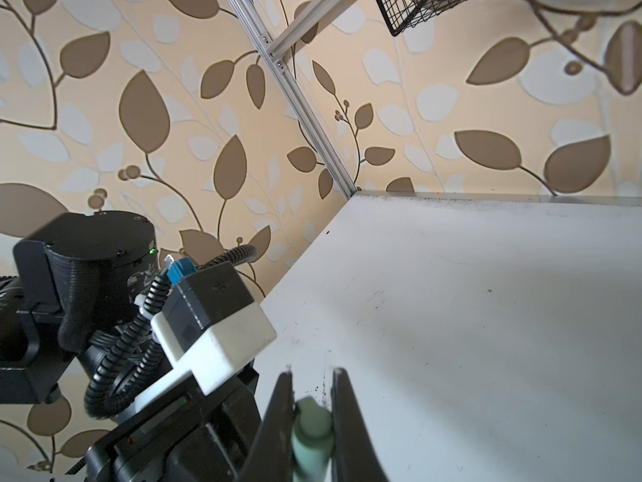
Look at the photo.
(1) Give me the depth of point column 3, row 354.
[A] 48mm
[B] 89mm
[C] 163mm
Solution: C
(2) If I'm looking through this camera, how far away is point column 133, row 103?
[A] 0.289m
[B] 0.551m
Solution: B
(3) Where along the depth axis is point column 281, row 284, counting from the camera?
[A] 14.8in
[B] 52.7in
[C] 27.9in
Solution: C
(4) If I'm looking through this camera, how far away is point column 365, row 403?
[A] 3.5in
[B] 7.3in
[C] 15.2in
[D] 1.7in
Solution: C
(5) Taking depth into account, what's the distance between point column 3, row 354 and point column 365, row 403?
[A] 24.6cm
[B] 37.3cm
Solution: B
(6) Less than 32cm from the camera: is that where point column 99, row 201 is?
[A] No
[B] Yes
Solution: A
